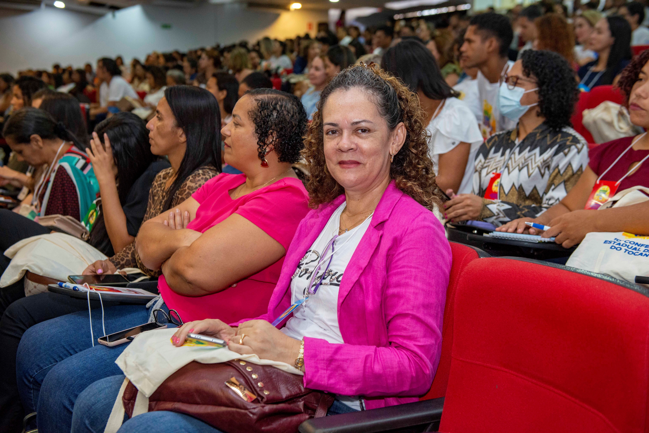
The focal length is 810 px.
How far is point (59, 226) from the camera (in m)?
2.940
